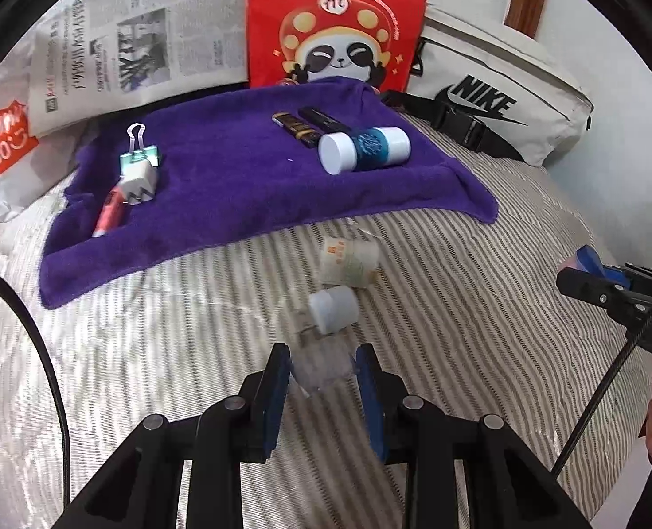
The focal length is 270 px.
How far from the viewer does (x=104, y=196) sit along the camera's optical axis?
0.18 m

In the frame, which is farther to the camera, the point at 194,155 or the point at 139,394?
the point at 194,155

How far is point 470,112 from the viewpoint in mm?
313

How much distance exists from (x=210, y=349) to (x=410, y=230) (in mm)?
160

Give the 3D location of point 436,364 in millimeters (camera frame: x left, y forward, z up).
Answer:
(-65, 142, -57)

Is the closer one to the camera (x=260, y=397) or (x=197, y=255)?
(x=260, y=397)

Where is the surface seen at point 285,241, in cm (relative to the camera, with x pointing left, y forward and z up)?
(2.7, 18.2, 1.5)

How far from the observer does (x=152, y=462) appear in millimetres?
45

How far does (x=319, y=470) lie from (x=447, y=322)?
115 mm

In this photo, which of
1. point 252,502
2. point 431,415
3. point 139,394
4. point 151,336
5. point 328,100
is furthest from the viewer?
point 328,100

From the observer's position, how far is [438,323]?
0.16 metres

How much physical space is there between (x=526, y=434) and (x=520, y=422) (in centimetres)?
1.1

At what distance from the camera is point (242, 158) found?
0.23 metres

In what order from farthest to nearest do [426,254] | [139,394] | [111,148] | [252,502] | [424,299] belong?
1. [111,148]
2. [426,254]
3. [424,299]
4. [139,394]
5. [252,502]

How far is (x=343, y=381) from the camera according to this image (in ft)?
0.43

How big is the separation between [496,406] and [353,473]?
0.312 feet

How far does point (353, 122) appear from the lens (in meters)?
0.29

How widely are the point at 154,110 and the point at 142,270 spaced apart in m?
0.22

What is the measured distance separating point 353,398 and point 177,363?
9.8 cm

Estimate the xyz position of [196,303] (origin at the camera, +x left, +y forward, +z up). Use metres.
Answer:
(0.078, 0.150, -0.023)

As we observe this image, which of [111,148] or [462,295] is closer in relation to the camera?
[462,295]

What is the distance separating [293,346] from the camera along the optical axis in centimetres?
14.2

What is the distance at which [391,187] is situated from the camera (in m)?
0.18
